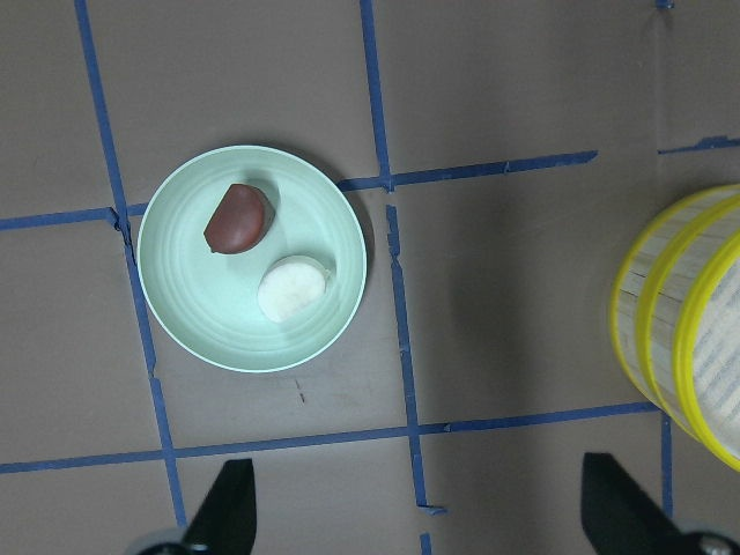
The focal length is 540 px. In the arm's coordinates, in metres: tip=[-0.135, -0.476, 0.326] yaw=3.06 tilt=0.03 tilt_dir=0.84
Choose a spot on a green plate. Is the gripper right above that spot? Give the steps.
Green plate: at (199, 289)
Spot straight below the gripper: (395, 292)
Offset right in the picture: about -0.179 m
Offset up in the picture: about 0.007 m
Picture right, in the arm's axes = (cos(yaw), sin(yaw)) = (cos(3.06), sin(3.06)) = (-0.997, 0.082)
Picture up, in the arm's axes = (-sin(yaw), cos(yaw)) = (-0.082, -0.997)
Move = offset right * picture right + offset up * picture up = -0.179 * (-0.997, 0.082) + 0.007 * (-0.082, -0.997) = (0.178, -0.022) m
Target = tip + move = (-0.135, -0.476) + (0.178, -0.022) = (0.043, -0.498) m
Length of the move = sqrt(0.178^2 + (-0.022)^2) = 0.179 m
Lined up (within 0.02 m)? 0.179 >= 0.02, so no
